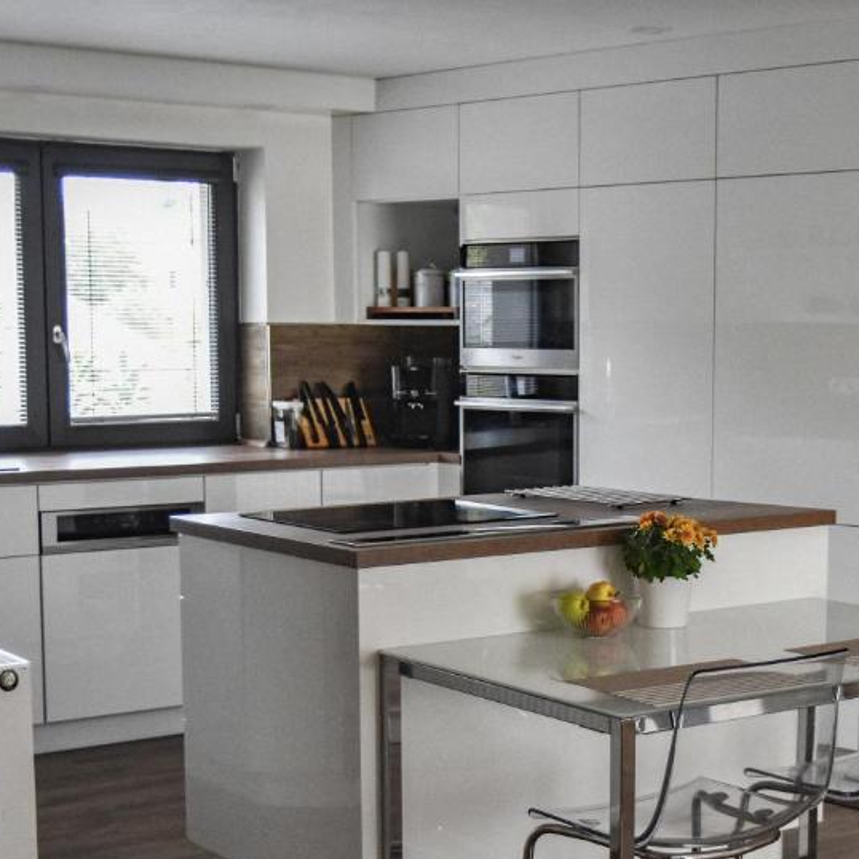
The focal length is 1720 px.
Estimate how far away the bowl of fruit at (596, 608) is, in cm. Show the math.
Opposite edges: (554, 609), (630, 609)
True span ≈ 17.4 cm
Span in pixels = 630 - 554 = 76 px
Depth = focal length · true span / span in pixels = 1720 · 17.4 / 76 = 393.8 cm
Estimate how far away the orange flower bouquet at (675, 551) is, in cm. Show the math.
Opposite edges: (621, 545), (718, 545)
True span ≈ 22.6 cm
Span in pixels = 718 - 621 = 97 px
Depth = focal length · true span / span in pixels = 1720 · 22.6 / 97 = 400.7 cm
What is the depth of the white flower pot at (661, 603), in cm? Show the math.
Opposite edges: (635, 585), (694, 585)
True span ≈ 14.1 cm
Span in pixels = 694 - 635 = 59 px
Depth = focal length · true span / span in pixels = 1720 · 14.1 / 59 = 411.1 cm
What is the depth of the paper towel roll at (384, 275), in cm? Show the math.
Opposite edges: (384, 249), (384, 308)
True span ≈ 24.3 cm
Span in pixels = 308 - 249 = 59 px
Depth = focal length · true span / span in pixels = 1720 · 24.3 / 59 = 708.4 cm
